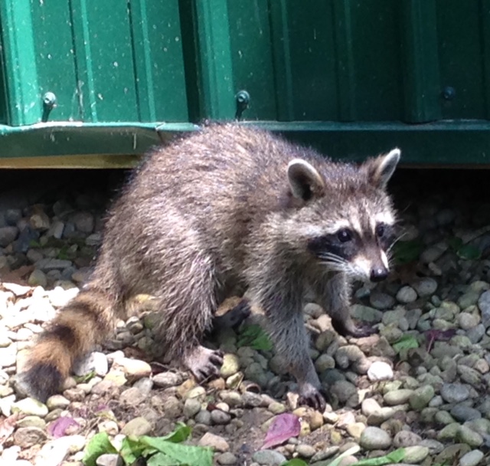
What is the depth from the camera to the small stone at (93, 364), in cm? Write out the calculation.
Edge pixels: (73, 369), (108, 369)
Real span across the line of sight ≈ 15.3 cm
Span in pixels = 108 - 73 = 35 px
Focal length ≈ 950 px
Distance from the camera = focal length · real span / span in pixels = 950 · 15.3 / 35 = 415.3 cm
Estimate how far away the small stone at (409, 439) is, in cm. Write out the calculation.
Edge pixels: (393, 438), (422, 439)
Real span across the line of sight ≈ 10.3 cm
Span in pixels = √((422 - 393)² + (439 - 438)²) = 29 px
Distance from the camera = focal length · real span / span in pixels = 950 · 10.3 / 29 = 337.4 cm
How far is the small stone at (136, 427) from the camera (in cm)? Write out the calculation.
Edge pixels: (121, 430), (150, 423)
Real span across the line of sight ≈ 11.5 cm
Span in pixels = √((150 - 121)² + (430 - 423)²) = 30 px
Distance from the camera = focal length · real span / span in pixels = 950 · 11.5 / 30 = 364.2 cm
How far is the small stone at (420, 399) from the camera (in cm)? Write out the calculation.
Edge pixels: (430, 384), (412, 409)
Real span across the line of sight ≈ 11.7 cm
Span in pixels = √((430 - 412)² + (409 - 384)²) = 31 px
Distance from the camera = focal length · real span / span in pixels = 950 · 11.7 / 31 = 358.5 cm
